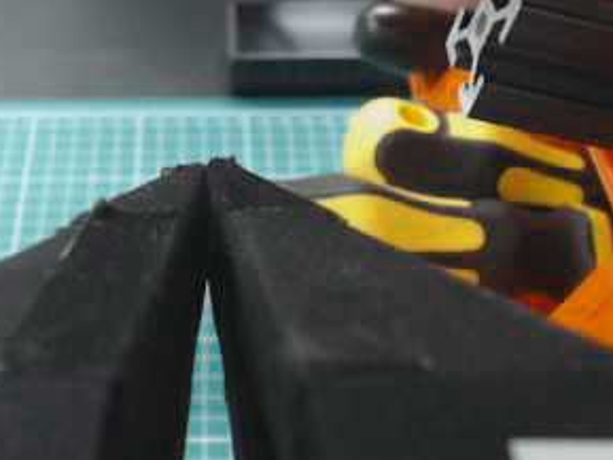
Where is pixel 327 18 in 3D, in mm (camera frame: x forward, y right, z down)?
(590, 9, -91)

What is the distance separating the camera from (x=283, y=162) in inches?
21.42

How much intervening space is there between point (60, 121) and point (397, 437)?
0.49 meters

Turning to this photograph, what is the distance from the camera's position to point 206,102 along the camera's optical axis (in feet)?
1.88

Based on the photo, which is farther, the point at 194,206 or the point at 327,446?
the point at 194,206

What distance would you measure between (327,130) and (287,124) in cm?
1.7

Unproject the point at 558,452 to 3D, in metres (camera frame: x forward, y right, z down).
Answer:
(0.077, 0.014, 0.012)

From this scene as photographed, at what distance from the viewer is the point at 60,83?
0.58m

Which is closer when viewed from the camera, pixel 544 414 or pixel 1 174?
pixel 544 414

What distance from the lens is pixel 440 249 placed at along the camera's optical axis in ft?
0.99

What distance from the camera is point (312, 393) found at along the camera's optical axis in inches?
3.29

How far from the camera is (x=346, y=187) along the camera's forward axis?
301 millimetres

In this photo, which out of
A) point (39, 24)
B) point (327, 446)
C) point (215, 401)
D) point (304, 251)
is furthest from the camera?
point (39, 24)

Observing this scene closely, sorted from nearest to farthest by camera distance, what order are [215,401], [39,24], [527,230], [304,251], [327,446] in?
[327,446] → [304,251] → [527,230] → [215,401] → [39,24]

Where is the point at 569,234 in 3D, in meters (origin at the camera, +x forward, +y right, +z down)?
(0.311, 0.058, 0.001)

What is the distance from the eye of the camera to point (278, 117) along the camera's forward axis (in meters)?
0.56

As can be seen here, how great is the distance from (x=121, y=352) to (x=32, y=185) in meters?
0.45

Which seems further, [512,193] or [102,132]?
[102,132]

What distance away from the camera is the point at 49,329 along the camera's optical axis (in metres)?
0.10

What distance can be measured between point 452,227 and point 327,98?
0.908ft

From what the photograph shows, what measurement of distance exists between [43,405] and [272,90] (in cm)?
49.8

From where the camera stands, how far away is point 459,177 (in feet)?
1.03

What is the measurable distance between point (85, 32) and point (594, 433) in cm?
55.2
